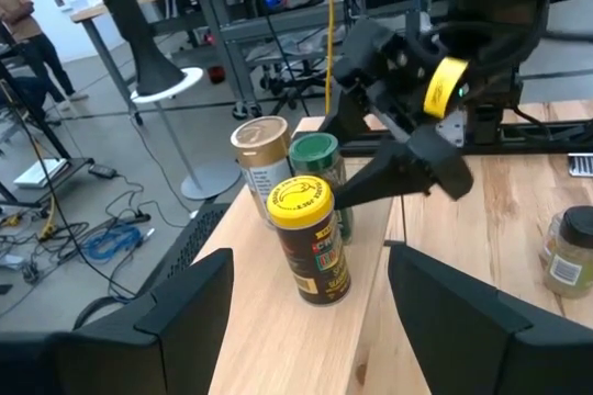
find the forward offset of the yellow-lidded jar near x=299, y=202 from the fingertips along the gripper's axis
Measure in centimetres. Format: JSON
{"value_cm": 14.2}

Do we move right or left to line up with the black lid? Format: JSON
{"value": "right"}

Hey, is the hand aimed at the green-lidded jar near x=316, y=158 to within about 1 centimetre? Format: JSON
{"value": false}

